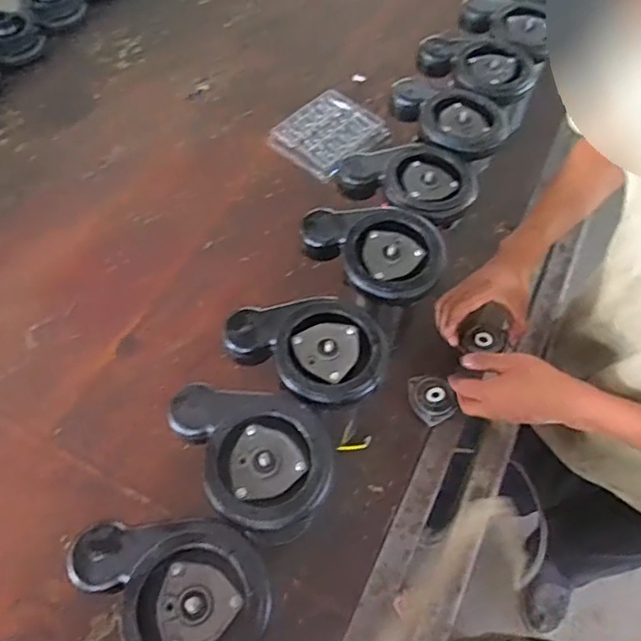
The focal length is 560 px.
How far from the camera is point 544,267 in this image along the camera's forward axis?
881mm

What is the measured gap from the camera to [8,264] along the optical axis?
84.4cm

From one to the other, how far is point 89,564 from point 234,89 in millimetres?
882

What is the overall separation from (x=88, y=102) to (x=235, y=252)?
45.7cm

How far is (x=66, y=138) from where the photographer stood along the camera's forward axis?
38.70 inches

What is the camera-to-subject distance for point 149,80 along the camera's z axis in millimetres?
1080

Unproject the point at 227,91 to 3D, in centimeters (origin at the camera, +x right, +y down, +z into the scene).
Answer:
(-17.8, -43.6, 106.1)

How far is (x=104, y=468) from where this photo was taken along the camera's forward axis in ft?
2.259

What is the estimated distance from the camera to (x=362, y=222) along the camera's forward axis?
655 mm

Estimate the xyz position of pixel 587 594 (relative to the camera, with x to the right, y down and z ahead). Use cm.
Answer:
(66.8, 68.7, 139.8)

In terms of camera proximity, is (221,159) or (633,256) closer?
(633,256)

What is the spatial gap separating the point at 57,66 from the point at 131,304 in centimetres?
59.0

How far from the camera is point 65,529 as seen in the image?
0.649 m

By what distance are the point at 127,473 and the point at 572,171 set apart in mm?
700

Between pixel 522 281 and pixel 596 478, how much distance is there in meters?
0.285

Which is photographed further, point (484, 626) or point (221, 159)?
point (484, 626)

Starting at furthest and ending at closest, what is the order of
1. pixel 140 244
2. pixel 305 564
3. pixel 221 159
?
pixel 221 159 → pixel 140 244 → pixel 305 564

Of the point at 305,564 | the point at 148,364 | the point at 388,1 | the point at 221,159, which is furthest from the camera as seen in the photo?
the point at 388,1

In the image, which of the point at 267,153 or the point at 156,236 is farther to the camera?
the point at 267,153

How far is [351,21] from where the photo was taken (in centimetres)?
118.7

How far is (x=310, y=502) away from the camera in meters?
0.492

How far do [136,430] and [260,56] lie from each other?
31.56 inches

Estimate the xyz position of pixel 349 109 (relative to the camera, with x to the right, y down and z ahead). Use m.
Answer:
(0.054, -0.387, 1.022)
